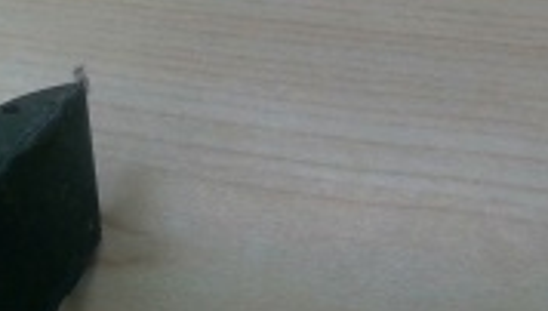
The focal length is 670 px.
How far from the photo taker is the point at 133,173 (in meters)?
0.109

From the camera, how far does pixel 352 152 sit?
0.355ft

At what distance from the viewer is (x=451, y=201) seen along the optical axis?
104 mm

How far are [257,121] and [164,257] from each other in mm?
26

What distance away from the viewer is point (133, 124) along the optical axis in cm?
11.2

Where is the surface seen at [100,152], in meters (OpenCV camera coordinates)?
(-0.028, -0.001, 0.111)

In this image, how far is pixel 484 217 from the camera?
0.103 meters

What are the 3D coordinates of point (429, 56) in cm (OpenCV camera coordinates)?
(2.7, -1.7, 11.4)

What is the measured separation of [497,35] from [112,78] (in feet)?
0.221

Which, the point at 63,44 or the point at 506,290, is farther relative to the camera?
the point at 63,44

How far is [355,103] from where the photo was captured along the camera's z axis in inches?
4.38

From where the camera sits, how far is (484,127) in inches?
4.26

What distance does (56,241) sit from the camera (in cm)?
8.0

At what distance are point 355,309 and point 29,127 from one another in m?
0.052

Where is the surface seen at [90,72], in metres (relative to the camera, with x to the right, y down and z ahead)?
(-0.031, -0.014, 0.117)

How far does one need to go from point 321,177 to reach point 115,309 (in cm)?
3.6

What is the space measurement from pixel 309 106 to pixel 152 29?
0.032 metres

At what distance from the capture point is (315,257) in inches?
4.04

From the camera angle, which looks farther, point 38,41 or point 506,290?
point 38,41

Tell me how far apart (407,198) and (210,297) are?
3.3cm
